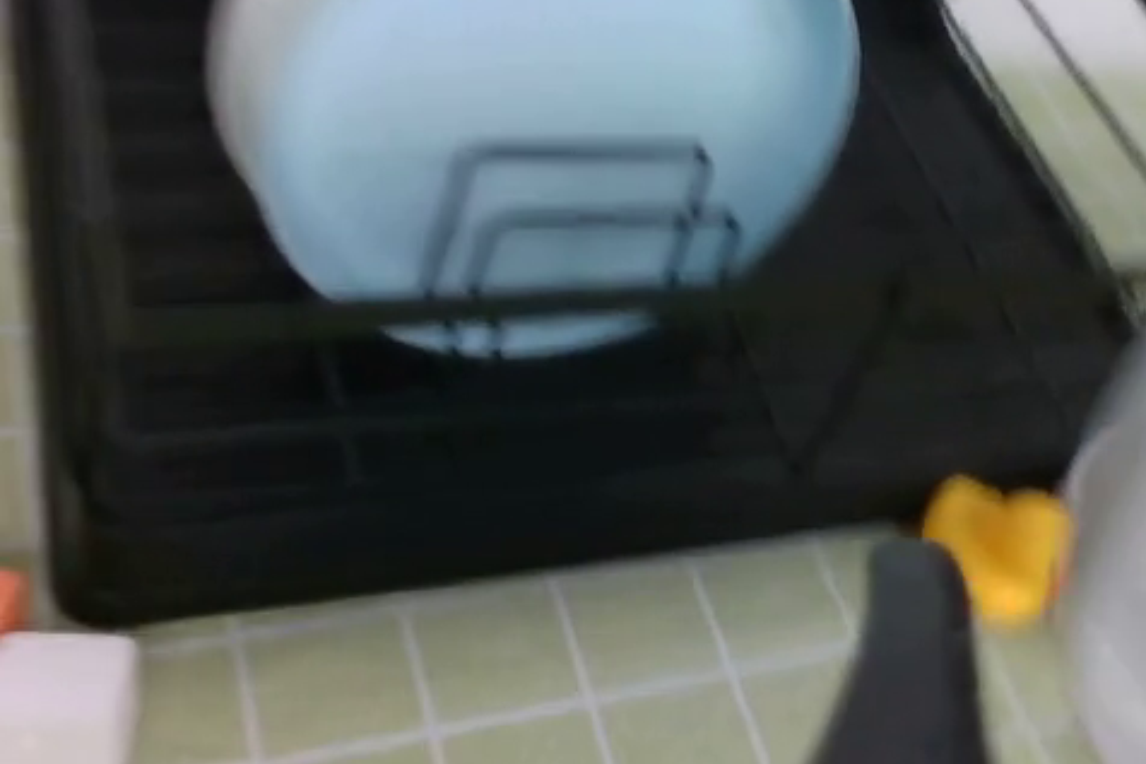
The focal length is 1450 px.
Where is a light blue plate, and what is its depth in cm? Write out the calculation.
Pixel: (629, 27)
Edge pixels: (277, 88), (854, 59)
Span in the image = sqrt((854 - 277)**2 + (88 - 59)**2) = 578 px
Physical span ~ 19.0 cm
Depth = focal length * physical span / span in the image = 1450 * 19.0 / 578 = 47.7 cm
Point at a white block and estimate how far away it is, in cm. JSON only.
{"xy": [66, 683], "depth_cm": 36.4}
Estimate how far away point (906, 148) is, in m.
0.696
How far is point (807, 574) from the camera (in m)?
0.507
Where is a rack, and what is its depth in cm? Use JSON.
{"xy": [249, 454], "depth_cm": 43.2}
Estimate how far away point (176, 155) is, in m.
0.524
